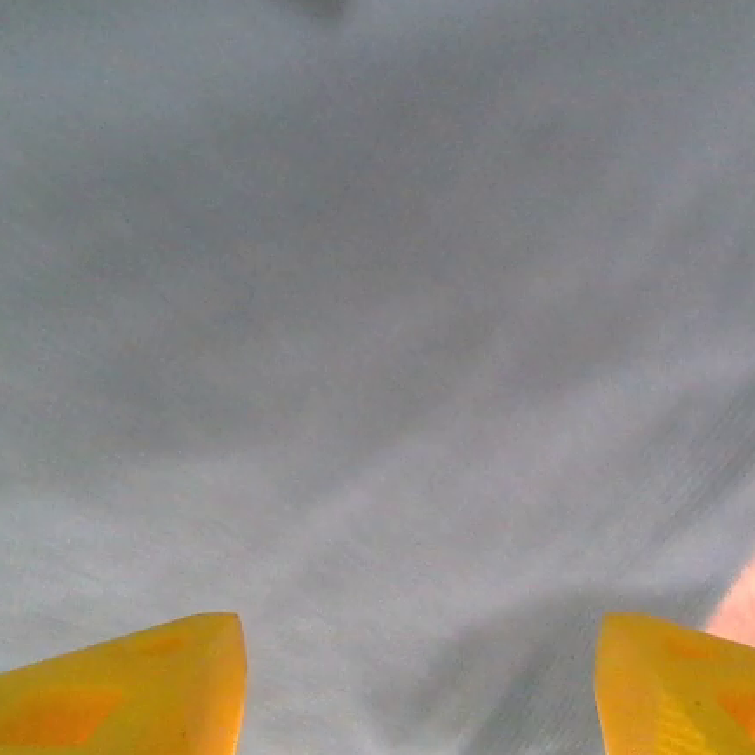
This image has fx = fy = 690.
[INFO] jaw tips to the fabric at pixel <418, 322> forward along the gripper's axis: 36 millimetres
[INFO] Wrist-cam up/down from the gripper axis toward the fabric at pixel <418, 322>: up
